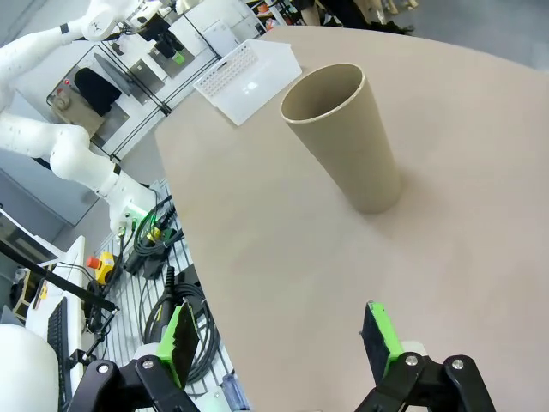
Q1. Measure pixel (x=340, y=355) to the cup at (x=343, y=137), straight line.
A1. The segment joining pixel (x=340, y=355) and the cup at (x=343, y=137) has a length of 208 millimeters.

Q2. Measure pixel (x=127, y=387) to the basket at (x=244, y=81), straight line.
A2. The segment joining pixel (x=127, y=387) and the basket at (x=244, y=81) has a length of 623 millimeters.

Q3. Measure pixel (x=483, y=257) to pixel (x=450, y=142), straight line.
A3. The segment joining pixel (x=483, y=257) and pixel (x=450, y=142) has a length of 160 millimeters.

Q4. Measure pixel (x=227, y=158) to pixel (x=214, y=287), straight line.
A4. The segment joining pixel (x=227, y=158) and pixel (x=214, y=287) has a length of 276 millimeters.

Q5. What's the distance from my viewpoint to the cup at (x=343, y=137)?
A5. The cup at (x=343, y=137) appears at a camera distance of 258 millimeters.

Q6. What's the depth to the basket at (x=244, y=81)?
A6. In this image, the depth of the basket at (x=244, y=81) is roughly 609 millimeters.

